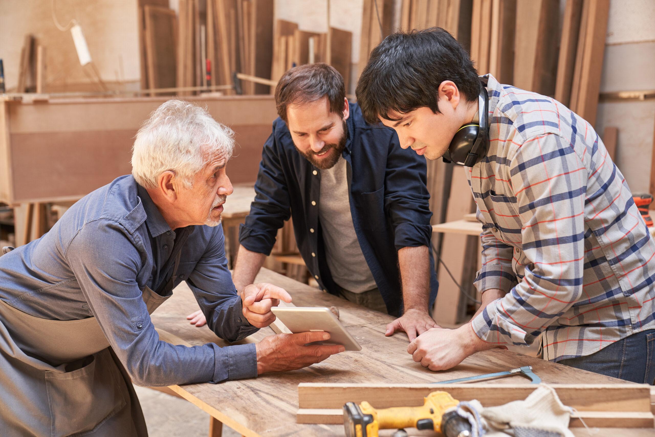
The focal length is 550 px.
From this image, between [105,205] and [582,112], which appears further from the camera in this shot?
[582,112]

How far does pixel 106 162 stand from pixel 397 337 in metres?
3.13

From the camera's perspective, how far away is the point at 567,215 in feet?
4.36

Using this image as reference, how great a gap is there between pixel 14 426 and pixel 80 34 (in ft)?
11.2

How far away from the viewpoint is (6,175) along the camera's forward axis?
12.4ft

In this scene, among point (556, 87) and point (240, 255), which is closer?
point (240, 255)

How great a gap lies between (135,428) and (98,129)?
278 centimetres

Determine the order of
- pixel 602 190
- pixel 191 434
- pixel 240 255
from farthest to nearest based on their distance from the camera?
pixel 191 434
pixel 240 255
pixel 602 190

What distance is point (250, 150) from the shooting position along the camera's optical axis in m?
4.76

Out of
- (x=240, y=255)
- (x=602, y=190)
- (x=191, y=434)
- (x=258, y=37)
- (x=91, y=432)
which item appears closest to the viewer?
(x=602, y=190)

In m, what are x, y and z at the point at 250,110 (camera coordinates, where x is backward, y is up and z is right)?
(-4.66, 0.91, -0.65)

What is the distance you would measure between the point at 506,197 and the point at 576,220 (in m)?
0.23

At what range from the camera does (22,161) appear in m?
3.81

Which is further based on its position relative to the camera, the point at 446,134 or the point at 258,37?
the point at 258,37

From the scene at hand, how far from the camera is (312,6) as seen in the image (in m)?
5.50

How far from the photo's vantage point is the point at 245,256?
2.44 m

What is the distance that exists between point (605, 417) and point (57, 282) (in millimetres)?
1497

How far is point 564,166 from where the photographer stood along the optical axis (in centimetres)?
133

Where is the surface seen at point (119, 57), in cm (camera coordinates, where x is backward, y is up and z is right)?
(-793, 230, -299)

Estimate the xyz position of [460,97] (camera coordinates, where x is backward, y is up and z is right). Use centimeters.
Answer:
(-151, 33, 36)

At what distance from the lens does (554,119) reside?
1.38 metres

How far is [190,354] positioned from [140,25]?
5.96 metres

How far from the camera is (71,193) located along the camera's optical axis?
4055 mm
